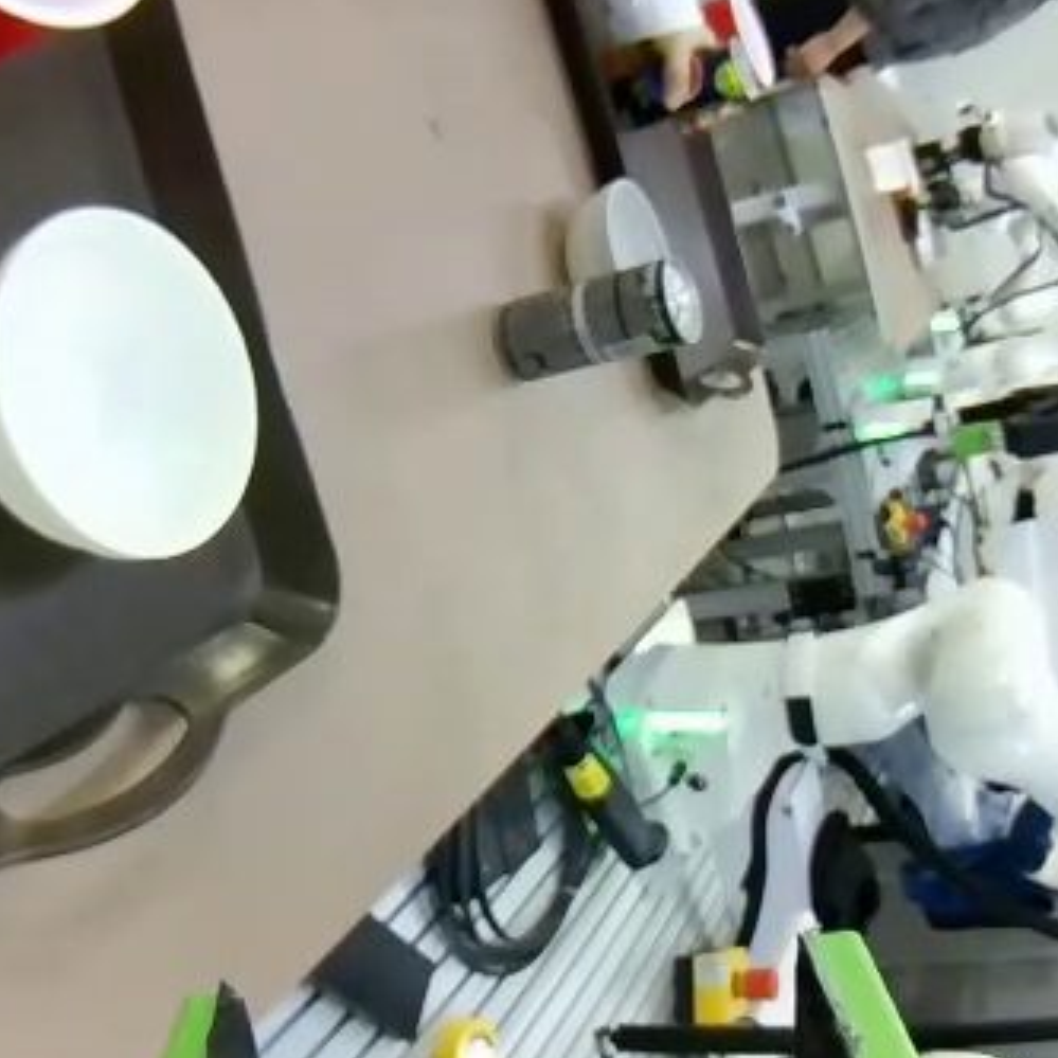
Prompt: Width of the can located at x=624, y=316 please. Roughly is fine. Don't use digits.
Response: five centimetres

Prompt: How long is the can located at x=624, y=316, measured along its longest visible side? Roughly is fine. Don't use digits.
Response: twelve centimetres

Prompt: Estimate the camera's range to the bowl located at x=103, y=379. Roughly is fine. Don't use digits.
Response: thirty-four centimetres

